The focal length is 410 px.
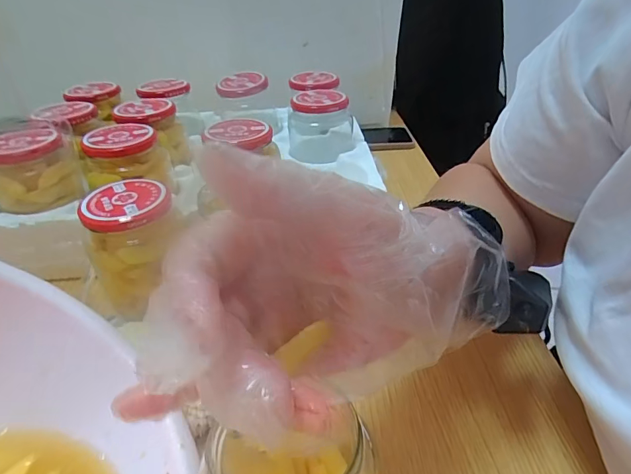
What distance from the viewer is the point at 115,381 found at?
25.7 centimetres

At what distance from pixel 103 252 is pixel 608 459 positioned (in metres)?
0.375

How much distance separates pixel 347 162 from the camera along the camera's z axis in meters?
0.499

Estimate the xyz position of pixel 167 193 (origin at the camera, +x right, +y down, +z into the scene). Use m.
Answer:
(-0.126, -0.037, 0.358)

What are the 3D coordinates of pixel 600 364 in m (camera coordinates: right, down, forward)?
(0.158, 0.070, 0.221)

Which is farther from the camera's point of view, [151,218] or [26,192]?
[26,192]

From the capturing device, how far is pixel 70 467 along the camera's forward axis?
25.1 centimetres

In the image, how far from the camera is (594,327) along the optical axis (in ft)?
0.742

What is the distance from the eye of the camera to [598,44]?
21.1 cm

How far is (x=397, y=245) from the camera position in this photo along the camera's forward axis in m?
0.155

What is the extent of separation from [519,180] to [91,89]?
1.835 ft

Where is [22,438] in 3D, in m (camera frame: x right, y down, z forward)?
(-0.182, 0.125, 0.264)

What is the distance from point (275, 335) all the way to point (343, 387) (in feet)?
0.143

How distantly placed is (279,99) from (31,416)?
2.219 ft

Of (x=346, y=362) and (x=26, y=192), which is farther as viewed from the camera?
(x=26, y=192)

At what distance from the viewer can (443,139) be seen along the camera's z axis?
3.532ft

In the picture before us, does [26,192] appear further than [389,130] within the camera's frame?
No

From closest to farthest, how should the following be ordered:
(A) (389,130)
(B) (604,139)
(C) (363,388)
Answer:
(C) (363,388), (B) (604,139), (A) (389,130)

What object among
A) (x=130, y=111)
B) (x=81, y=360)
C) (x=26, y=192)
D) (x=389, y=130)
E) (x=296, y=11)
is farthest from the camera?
(x=389, y=130)

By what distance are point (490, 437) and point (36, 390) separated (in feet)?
1.009

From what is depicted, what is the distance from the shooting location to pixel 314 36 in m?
0.676

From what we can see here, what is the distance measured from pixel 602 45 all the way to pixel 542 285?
0.144 meters

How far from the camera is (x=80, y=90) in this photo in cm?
56.6
